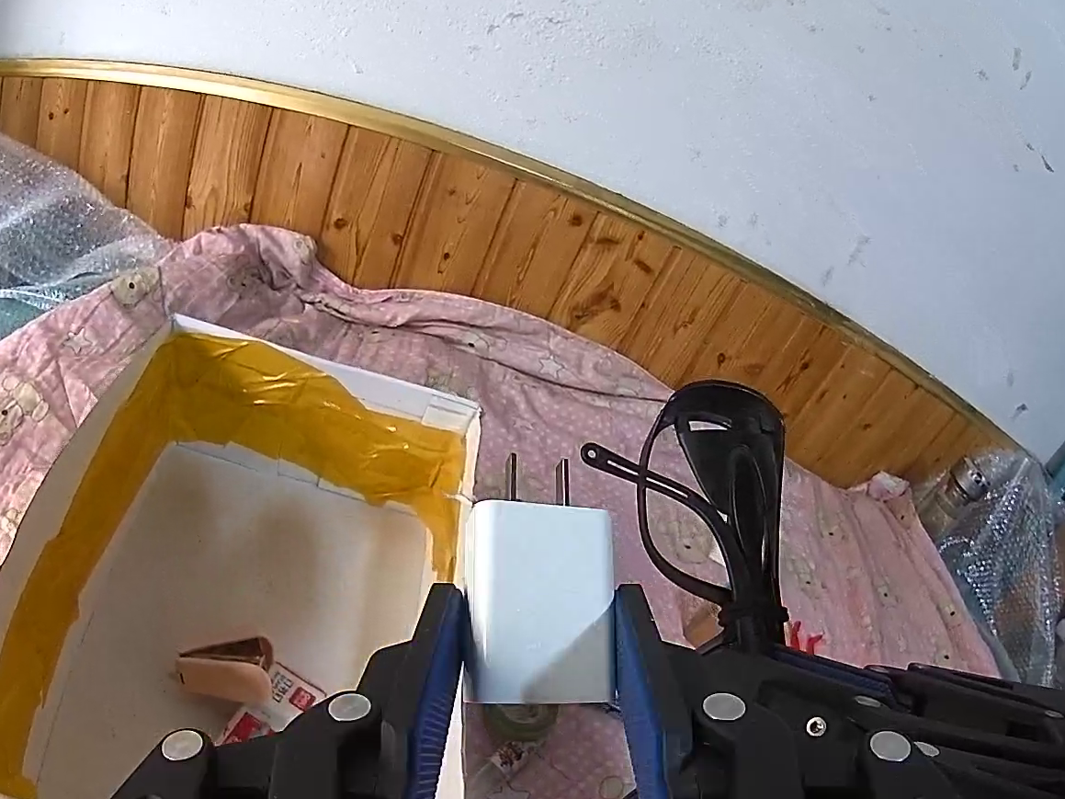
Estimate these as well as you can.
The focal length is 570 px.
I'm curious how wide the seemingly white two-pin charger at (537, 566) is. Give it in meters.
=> 0.029 meters
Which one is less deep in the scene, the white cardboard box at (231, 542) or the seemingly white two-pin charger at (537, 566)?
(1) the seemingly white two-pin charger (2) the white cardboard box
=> (1)
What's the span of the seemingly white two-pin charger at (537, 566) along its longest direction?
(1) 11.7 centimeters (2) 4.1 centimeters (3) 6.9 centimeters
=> (2)
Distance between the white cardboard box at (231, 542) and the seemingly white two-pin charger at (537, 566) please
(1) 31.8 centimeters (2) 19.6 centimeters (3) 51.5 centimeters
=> (1)
